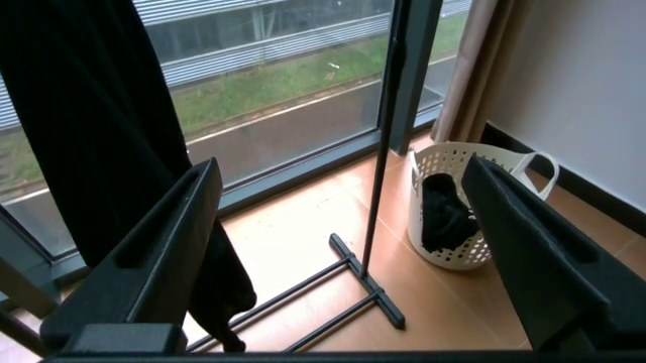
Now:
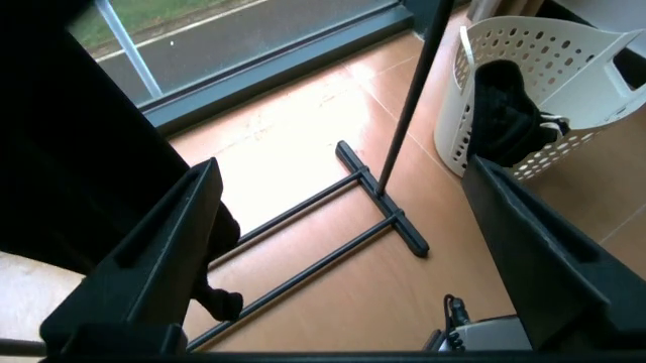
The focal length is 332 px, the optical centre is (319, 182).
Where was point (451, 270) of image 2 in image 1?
[425, 339]
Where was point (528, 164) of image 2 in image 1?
[476, 248]
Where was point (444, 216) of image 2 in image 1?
[418, 294]
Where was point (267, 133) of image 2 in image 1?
[274, 227]
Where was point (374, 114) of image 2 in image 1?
[360, 212]
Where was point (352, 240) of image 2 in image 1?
[342, 314]
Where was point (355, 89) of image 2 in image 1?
[345, 193]
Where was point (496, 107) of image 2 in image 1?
[437, 205]
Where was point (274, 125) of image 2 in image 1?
[279, 221]
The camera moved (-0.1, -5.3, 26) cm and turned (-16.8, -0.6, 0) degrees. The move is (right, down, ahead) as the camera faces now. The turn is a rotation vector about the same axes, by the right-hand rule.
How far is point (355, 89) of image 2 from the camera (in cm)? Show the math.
In image 1: (345, 193)
Lens distortion: small
Without the rotation = (345, 193) rotated by (16.8, 0.6, 0) degrees = (349, 94)
Disparity in x = 349 - 355 = -6 px, too small to triangulate
Depth: about 113.6 cm
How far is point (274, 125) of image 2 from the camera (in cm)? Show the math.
In image 1: (279, 221)
Lens distortion: small
Without the rotation = (279, 221) rotated by (16.8, 0.6, 0) degrees = (282, 123)
Disparity in x = 282 - 274 = 8 px, too small to triangulate
Depth: about 105.5 cm
